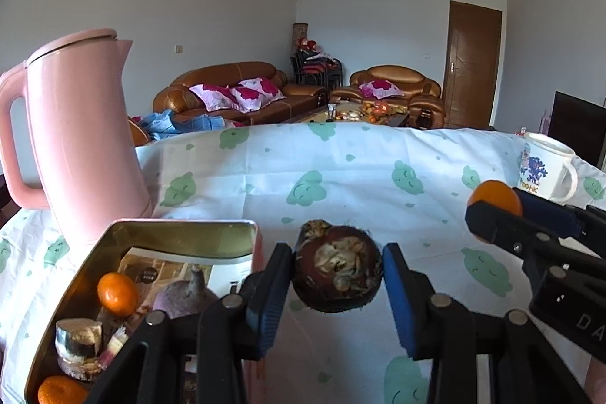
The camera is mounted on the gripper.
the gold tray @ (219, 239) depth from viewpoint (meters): 0.21
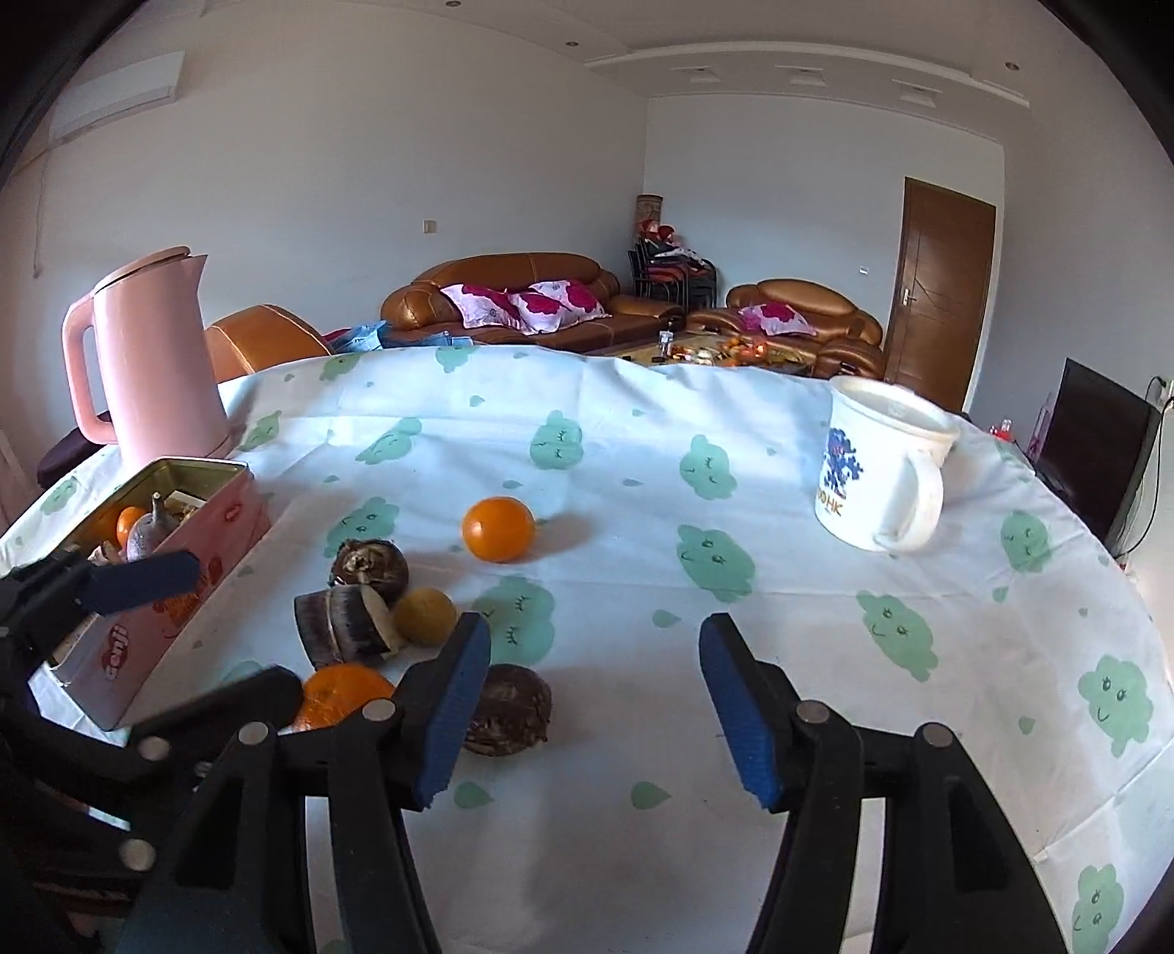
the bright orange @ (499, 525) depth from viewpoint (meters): 0.24
